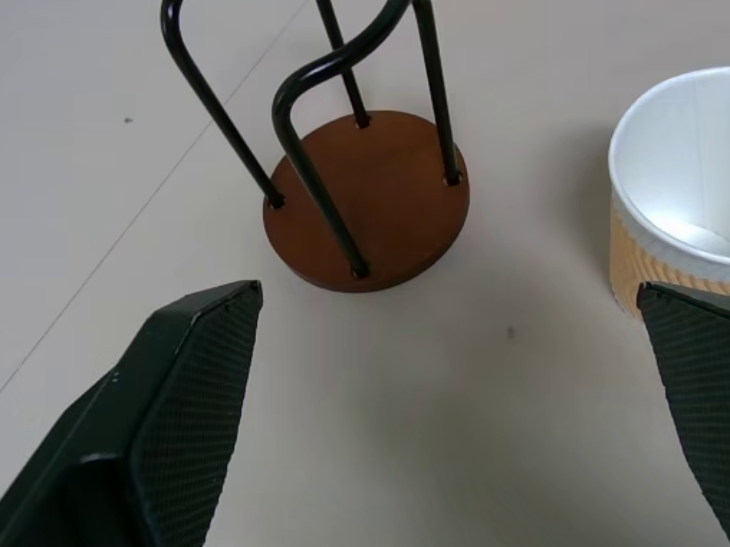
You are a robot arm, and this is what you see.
### I'm trying to tell which is farther from the camera, pixel (x=683, y=358) or pixel (x=275, y=56).
pixel (x=275, y=56)

### Of pixel (x=151, y=355) and pixel (x=664, y=319), which lies nearer to the camera?
pixel (x=151, y=355)

### what is distance of pixel (x=222, y=312) to the camera
~8.5 cm

### What's the range from the camera to pixel (x=233, y=325)?
~9.0 cm

### What's the camera's distance to pixel (x=200, y=388)?
~7.5 cm

### What's the distance between pixel (x=200, y=388) and pixel (x=664, y=319)?
~7.6 cm

### Distance between pixel (x=683, y=358) and pixel (x=233, y=325) please
~7.2 cm

